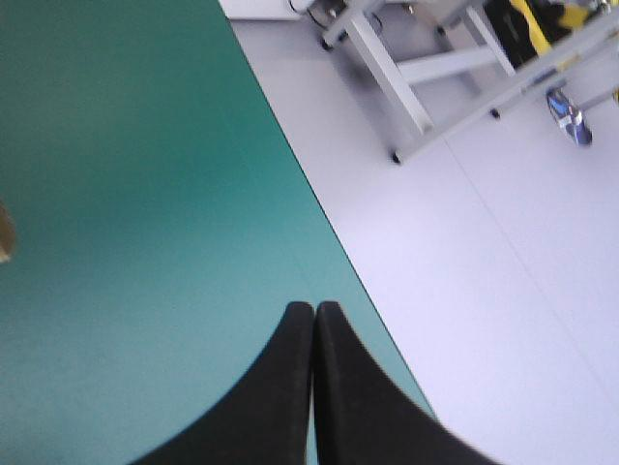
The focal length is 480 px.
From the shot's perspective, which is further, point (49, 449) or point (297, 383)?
point (49, 449)

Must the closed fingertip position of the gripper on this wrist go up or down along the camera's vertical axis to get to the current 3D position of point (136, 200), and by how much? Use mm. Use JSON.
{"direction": "up", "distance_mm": 39}

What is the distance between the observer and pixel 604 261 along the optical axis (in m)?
1.724

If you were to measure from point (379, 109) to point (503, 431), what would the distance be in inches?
34.39

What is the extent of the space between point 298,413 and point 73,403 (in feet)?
0.796

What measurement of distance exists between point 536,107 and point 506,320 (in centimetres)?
109.7

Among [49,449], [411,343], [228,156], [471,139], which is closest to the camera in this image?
[49,449]

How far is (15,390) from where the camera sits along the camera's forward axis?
25.3 cm

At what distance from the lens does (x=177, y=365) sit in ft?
0.996

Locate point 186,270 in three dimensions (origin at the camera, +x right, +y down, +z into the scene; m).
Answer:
(-0.085, 0.042, 0.332)

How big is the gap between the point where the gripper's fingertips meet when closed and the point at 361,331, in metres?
0.285

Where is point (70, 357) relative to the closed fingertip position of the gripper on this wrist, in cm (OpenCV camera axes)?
(-13.6, 5.1, 15.0)

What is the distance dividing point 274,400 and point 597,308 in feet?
5.820

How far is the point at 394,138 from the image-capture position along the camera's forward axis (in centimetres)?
136.2

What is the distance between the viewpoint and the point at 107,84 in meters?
0.357

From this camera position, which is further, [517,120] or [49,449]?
[517,120]

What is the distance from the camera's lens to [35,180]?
30.1 cm

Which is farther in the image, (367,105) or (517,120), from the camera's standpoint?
(517,120)

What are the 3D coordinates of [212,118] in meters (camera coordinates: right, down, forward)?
(-0.080, -0.076, 0.399)

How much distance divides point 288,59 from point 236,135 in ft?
2.990

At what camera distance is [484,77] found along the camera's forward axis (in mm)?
1880

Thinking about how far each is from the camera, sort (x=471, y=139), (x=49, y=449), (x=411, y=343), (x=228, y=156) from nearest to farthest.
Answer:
(x=49, y=449) → (x=228, y=156) → (x=411, y=343) → (x=471, y=139)

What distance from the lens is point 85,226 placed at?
1.006 feet

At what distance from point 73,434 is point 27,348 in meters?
0.053

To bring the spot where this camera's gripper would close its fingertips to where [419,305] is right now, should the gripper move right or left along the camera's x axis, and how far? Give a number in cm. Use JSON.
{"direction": "right", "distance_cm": 25.9}

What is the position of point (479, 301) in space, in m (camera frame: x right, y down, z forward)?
(0.443, 0.238, 1.248)

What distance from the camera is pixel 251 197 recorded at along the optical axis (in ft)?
1.276
